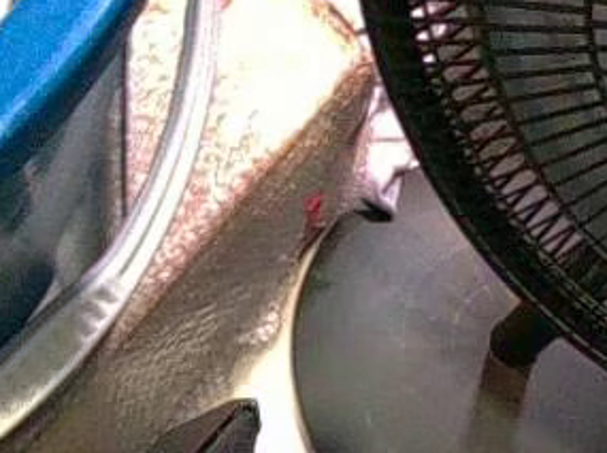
how much farther is pixel 520,366 compared to pixel 173,130
Answer in a sentence.
The front-to-back separation from pixel 173,130 back to pixel 520,366 is 0.400 m.

how much farther is pixel 292,245 compared to pixel 518,230
Answer in a sentence.
The front-to-back separation from pixel 518,230 back to pixel 292,245 is 0.295 m.

how much farther is pixel 482,373 compared to pixel 507,64
Answer in a sentence.
The front-to-back separation from pixel 507,64 back to pixel 482,373 is 0.367 m.

Judging from the image, how far is pixel 292,245 from pixel 507,64? Answer in a sentence.
The distance separating pixel 292,245 and pixel 507,64 is roughly 0.340 m.

How far do you reckon pixel 520,366 is from pixel 226,235? Answer in a sentence.
Pixel 226,235 lies at a distance from pixel 520,366 of about 0.308 m.

